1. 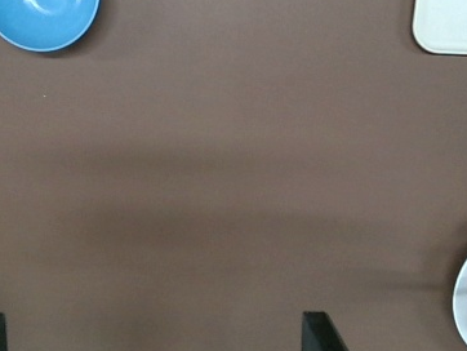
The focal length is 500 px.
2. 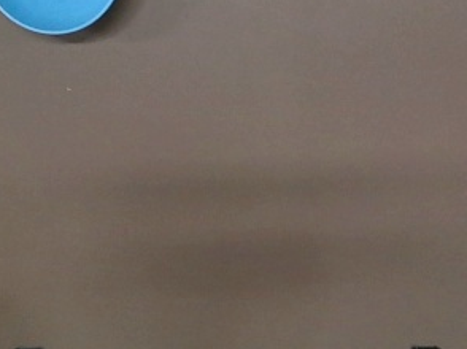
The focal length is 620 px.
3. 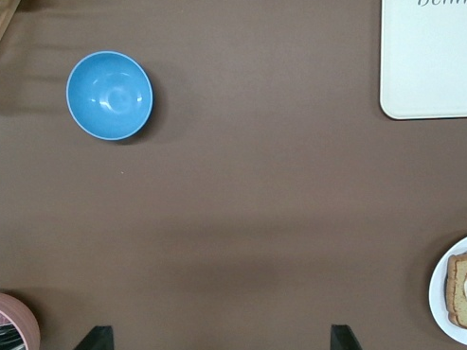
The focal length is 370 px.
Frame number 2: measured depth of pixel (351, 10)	59.9 cm.
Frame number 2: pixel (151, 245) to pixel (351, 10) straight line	32.4 cm.
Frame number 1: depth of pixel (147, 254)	65.7 cm.
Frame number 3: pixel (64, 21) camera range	61.5 cm.
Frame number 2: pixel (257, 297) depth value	68.1 cm.
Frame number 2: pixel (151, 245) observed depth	67.4 cm.
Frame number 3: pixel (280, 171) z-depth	62.8 cm.
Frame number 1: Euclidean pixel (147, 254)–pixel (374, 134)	32.7 cm.
